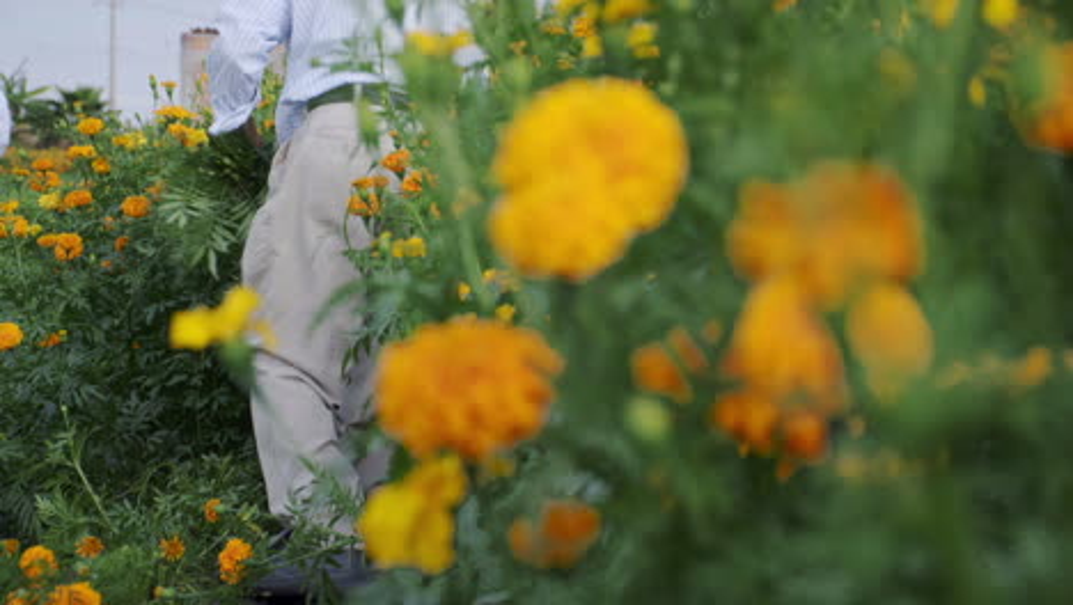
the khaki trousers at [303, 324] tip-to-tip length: 3.3 feet
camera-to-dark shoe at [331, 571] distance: 13.2 feet
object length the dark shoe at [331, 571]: 0.9 feet
